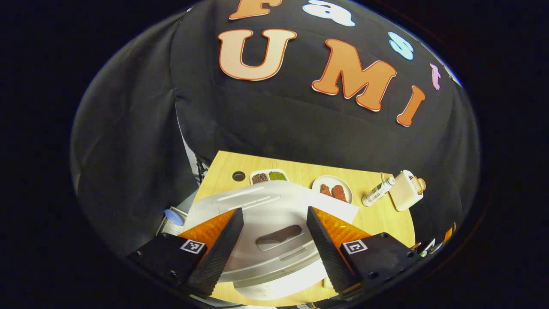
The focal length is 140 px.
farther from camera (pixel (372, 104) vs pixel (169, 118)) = Pixel (169, 118).
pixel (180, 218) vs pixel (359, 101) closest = Pixel (359, 101).
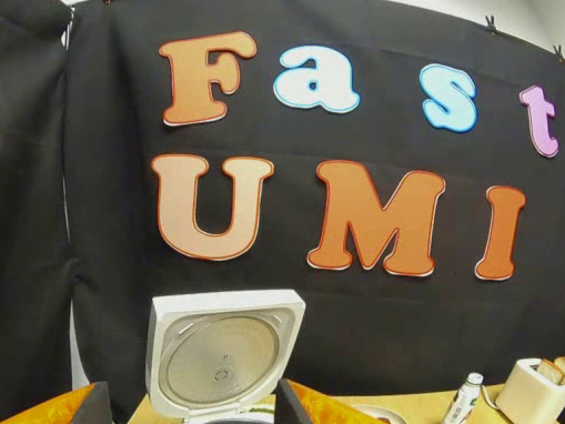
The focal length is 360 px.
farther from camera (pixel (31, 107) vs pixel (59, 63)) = Pixel (59, 63).
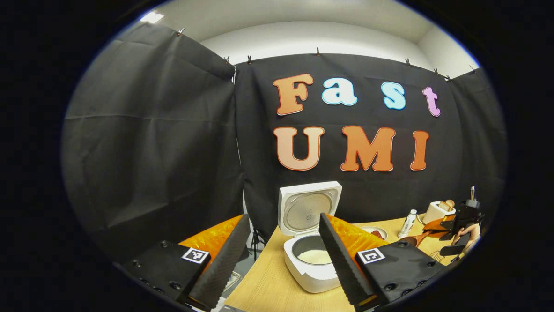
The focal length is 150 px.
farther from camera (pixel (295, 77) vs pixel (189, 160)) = Pixel (295, 77).
